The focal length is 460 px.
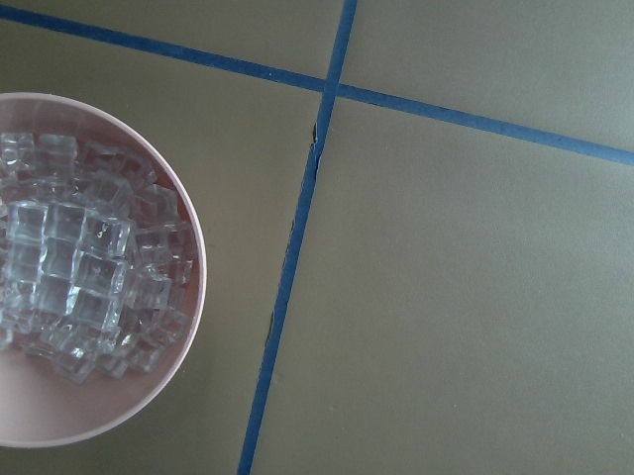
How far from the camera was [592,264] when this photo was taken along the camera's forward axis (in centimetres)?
36.6

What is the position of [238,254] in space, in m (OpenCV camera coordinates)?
(-0.062, 0.015, 0.357)

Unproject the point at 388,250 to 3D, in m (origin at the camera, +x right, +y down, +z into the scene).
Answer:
(0.056, 0.012, 0.361)

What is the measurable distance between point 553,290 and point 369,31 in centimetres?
25.0

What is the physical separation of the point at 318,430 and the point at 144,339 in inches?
6.13

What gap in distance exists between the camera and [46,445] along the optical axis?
10.29 inches

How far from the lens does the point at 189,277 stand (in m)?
0.31

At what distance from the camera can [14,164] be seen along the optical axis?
0.30 meters

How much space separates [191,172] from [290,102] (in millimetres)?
94

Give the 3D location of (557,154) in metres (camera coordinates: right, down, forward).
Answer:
(0.189, -0.064, 0.361)

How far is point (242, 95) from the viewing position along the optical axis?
0.35 meters

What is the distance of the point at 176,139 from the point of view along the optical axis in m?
0.35

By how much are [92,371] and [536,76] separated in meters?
0.39

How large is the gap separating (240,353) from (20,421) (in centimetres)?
14.7

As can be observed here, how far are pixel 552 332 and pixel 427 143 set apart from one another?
0.597 feet

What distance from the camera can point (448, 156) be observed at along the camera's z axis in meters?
0.36

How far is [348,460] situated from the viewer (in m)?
0.37

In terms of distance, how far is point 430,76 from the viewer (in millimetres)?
356
